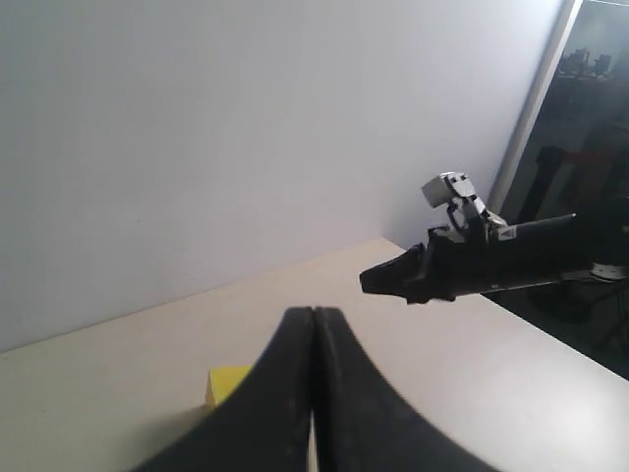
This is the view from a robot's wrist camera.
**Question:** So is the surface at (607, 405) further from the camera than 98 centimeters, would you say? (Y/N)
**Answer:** N

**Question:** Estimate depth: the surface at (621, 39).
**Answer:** 195.3 centimeters

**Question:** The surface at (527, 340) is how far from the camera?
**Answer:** 90.1 centimeters

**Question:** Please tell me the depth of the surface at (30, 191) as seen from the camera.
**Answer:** 58.6 centimeters

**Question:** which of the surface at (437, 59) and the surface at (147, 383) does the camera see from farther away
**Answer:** the surface at (437, 59)

